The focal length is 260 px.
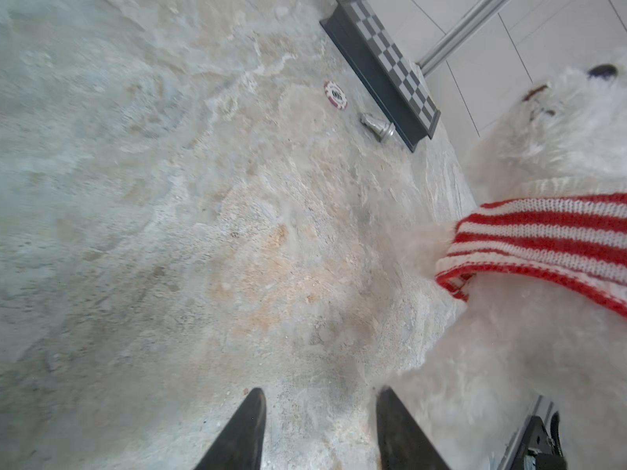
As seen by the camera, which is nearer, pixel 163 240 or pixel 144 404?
pixel 144 404

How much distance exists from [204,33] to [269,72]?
2.77 inches

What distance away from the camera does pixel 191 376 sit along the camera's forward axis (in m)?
0.161

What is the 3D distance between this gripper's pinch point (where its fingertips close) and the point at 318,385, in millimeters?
132

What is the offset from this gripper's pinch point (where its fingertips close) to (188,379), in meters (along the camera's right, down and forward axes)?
(-0.079, 0.028, 0.069)

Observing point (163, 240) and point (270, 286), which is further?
point (270, 286)

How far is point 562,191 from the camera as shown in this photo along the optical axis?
0.456 ft

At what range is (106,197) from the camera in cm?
17.1

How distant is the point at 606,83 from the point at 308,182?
0.721 ft

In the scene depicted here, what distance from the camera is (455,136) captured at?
684mm

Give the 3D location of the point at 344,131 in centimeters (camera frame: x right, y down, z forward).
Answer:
(4.3, -13.1, 36.6)

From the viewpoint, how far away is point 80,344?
0.455ft

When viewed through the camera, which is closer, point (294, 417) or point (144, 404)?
point (144, 404)

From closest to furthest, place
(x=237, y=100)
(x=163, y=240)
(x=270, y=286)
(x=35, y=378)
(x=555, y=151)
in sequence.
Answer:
(x=35, y=378), (x=555, y=151), (x=163, y=240), (x=270, y=286), (x=237, y=100)

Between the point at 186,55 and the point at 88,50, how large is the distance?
0.074m

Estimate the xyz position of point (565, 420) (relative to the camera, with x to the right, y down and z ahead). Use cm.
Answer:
(12.6, 8.6, 12.3)

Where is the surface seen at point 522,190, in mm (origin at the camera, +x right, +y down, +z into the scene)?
(128, -25, 158)

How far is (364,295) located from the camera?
278 millimetres

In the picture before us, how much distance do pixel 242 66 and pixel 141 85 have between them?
0.112m

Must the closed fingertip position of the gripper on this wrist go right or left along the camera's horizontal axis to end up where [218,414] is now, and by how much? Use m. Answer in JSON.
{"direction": "left", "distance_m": 0.061}

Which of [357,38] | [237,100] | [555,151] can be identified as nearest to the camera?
[555,151]

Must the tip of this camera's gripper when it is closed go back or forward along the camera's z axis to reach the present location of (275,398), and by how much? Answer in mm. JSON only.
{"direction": "forward", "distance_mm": 95}

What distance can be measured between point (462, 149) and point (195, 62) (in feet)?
2.101

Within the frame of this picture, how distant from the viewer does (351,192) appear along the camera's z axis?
0.328 meters

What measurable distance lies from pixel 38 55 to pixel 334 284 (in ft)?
0.858

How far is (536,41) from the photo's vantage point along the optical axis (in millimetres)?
559

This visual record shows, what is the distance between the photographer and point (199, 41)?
0.266 meters
